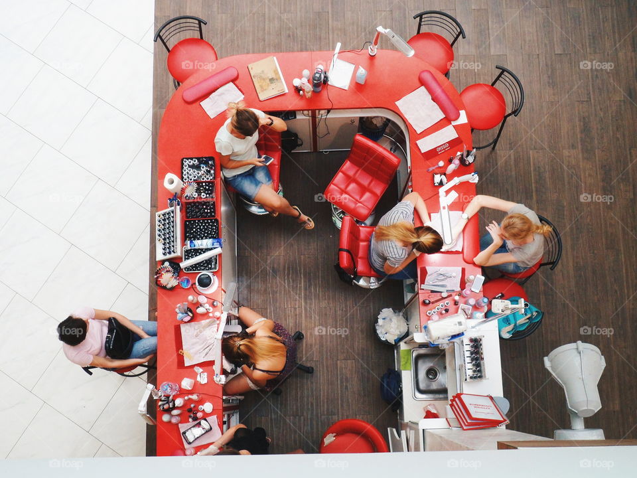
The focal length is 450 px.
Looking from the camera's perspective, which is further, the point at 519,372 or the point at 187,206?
the point at 519,372

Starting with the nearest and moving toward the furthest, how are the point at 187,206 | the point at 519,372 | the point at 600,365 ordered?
the point at 600,365 → the point at 187,206 → the point at 519,372

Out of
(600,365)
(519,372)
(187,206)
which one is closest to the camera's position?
(600,365)

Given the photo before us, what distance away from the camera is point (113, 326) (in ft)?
11.2

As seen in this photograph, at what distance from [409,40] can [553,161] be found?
6.39 ft

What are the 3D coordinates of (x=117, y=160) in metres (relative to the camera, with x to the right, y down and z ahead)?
(-2.09, -0.81, 4.63)

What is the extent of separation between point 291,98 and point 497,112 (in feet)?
6.25

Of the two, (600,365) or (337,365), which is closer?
(600,365)

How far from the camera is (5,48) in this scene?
4.88 m

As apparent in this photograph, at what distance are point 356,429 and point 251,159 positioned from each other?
7.54 ft

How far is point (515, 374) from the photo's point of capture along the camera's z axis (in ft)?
13.9

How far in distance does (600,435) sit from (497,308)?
3.15 feet

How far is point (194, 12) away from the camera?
192 inches

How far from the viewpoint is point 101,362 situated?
11.1ft

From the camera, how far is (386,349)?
4.28m

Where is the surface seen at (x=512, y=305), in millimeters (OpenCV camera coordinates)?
(1393, 479, 3197)

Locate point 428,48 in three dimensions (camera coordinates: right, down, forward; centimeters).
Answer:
(104, -179, 420)

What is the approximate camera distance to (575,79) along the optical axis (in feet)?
15.6

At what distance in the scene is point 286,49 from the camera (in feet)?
15.9

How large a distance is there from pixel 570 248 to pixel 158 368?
3985 mm

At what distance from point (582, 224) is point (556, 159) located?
2.36ft

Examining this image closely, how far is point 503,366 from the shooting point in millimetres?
4242

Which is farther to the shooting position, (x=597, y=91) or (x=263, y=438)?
(x=597, y=91)
